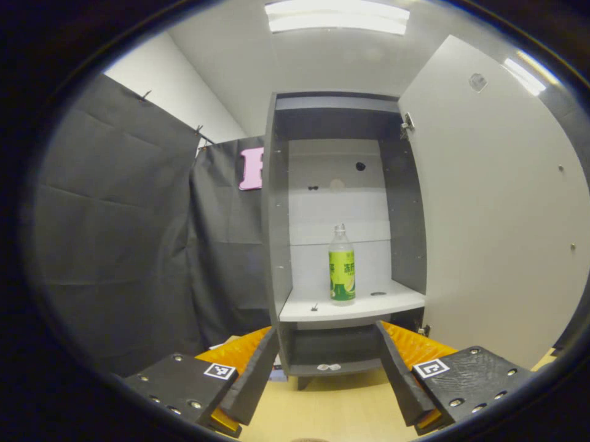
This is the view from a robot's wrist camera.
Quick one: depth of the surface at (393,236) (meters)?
Estimated at 0.609 m.
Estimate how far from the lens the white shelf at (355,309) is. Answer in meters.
Roughly 0.386 m.
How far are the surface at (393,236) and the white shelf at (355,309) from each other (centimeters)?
It's about 34.5 cm.
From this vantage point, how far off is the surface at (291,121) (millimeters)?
Looks like 550 mm.
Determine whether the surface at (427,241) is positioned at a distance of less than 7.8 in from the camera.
no
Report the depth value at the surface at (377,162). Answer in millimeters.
Approximately 691 mm.
